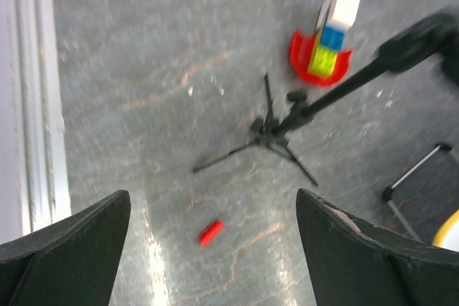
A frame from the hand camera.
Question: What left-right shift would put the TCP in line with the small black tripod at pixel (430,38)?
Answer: 104 millimetres right

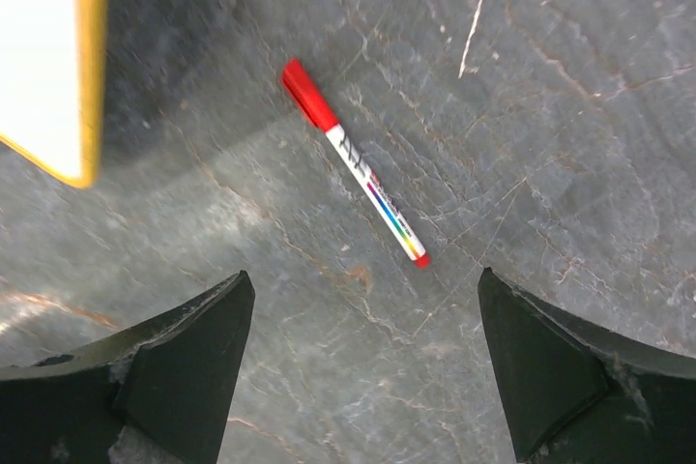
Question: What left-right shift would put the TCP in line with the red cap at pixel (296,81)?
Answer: 39 millimetres left

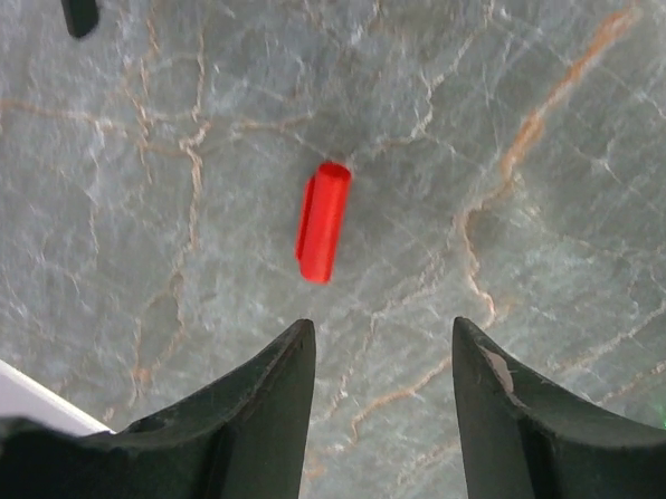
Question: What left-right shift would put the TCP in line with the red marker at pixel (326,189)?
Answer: 18 millimetres left

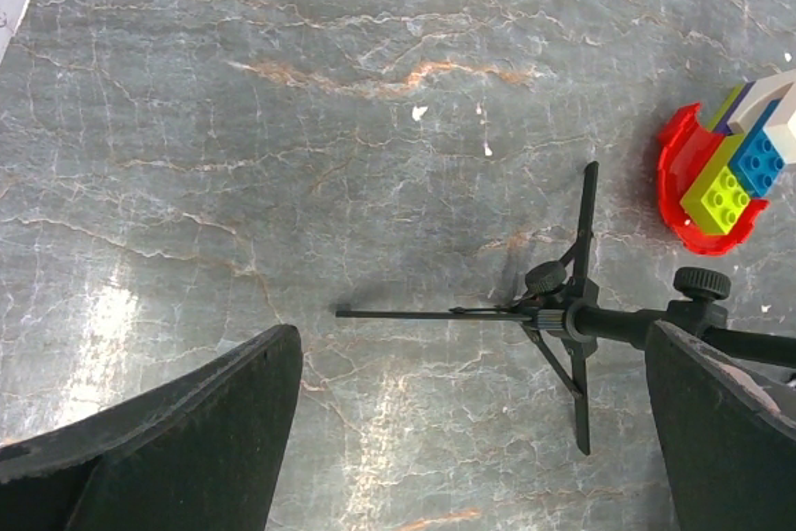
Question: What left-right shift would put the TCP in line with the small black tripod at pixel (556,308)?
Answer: 42 millimetres right

